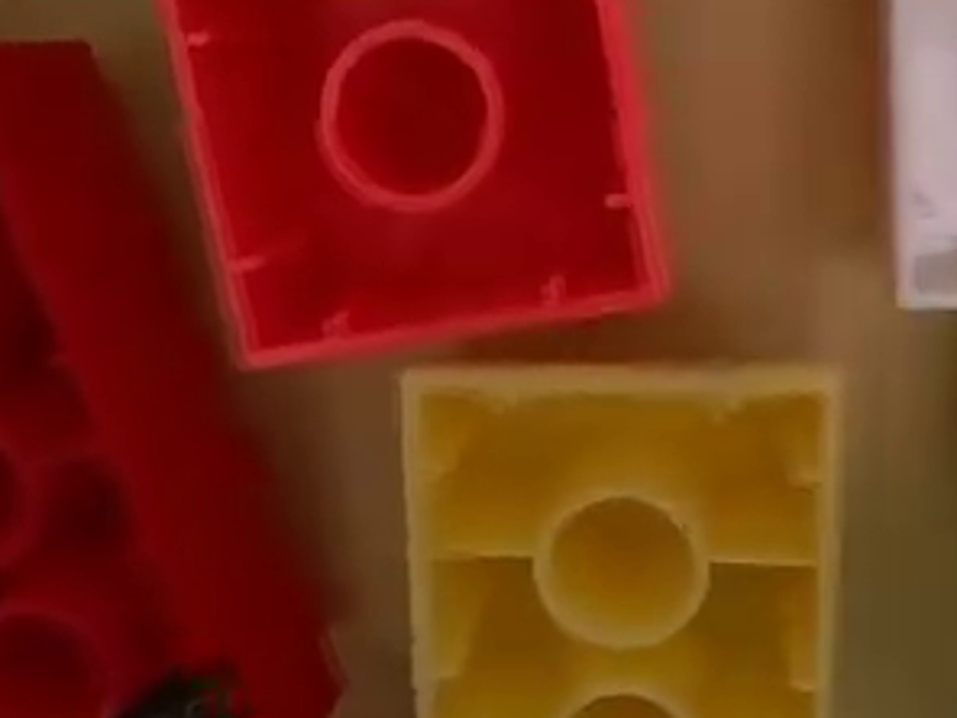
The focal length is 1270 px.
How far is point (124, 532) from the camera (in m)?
0.10
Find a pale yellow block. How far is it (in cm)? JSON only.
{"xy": [619, 525], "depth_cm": 9.7}
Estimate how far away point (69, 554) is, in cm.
10.0
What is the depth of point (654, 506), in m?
0.09
